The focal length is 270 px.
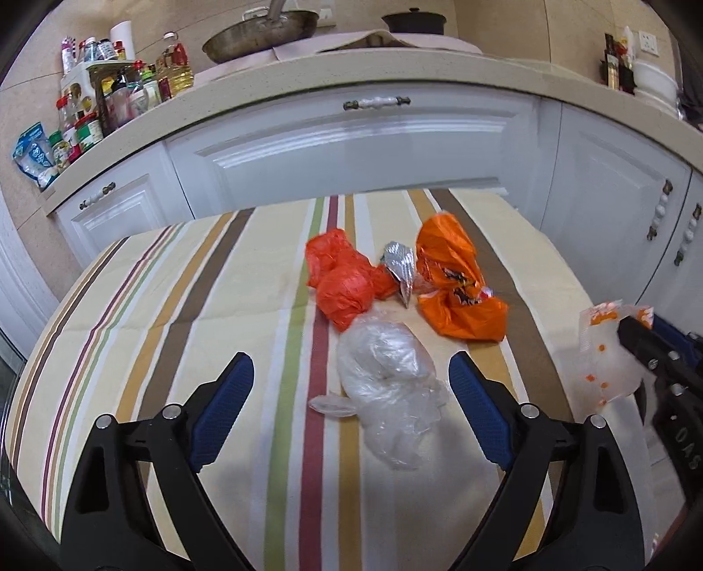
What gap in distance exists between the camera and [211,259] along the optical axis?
297 millimetres

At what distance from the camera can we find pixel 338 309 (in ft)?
0.561

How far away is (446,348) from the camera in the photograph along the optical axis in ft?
0.571

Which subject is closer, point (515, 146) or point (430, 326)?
point (430, 326)

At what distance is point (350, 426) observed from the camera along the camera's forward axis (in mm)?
143

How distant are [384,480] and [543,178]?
71.9 cm

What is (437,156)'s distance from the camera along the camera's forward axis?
49.5 cm

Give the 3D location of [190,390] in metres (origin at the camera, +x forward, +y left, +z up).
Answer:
(0.168, 0.124, -0.081)

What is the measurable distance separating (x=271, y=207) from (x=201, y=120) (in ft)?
0.746

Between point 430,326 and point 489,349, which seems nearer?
point 489,349

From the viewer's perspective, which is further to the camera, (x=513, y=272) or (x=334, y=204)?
(x=334, y=204)

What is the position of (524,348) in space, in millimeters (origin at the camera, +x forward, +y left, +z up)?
(162, -122, -46)

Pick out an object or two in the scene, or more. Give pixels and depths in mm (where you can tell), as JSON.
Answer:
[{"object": "red plastic bag", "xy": [345, 279], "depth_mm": 176}, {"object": "orange bag", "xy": [457, 286], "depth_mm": 167}, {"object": "crumpled clear plastic bag", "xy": [387, 378]}, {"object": "striped tablecloth", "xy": [154, 308], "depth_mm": 244}, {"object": "silver foil wrapper", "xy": [401, 270], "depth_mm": 201}]

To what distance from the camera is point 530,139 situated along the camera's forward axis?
0.483m

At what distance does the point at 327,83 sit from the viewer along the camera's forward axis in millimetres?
353

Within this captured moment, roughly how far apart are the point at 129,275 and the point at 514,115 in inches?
31.44

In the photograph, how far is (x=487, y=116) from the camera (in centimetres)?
44.2

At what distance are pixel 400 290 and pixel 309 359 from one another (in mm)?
82
